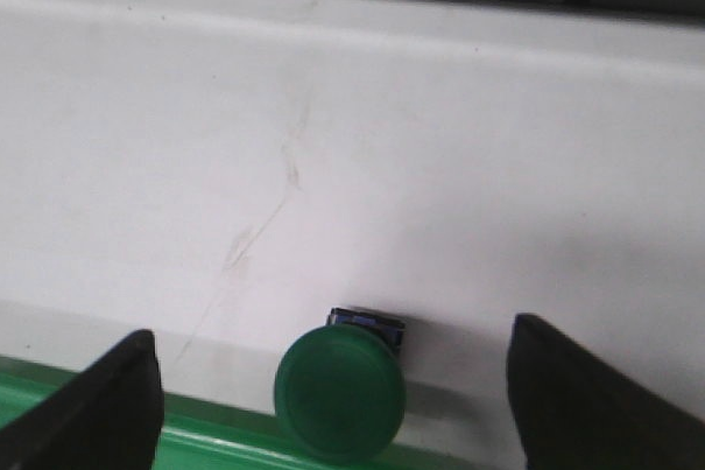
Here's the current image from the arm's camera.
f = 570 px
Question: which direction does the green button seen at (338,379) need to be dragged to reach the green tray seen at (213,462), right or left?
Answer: Left.

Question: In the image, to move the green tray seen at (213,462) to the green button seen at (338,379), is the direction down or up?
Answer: Up.

